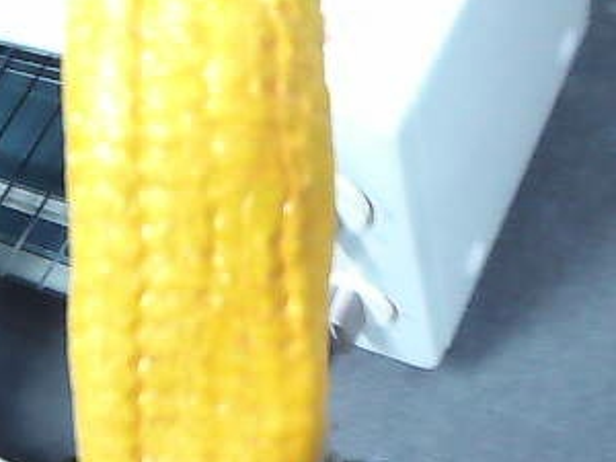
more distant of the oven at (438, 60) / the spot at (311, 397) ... oven at (438, 60)
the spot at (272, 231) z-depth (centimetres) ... 11.3
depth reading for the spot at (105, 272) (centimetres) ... 11.3
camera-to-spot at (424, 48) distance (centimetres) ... 28.3
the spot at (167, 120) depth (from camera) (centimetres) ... 11.0
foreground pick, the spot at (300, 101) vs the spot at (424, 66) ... spot at (300, 101)
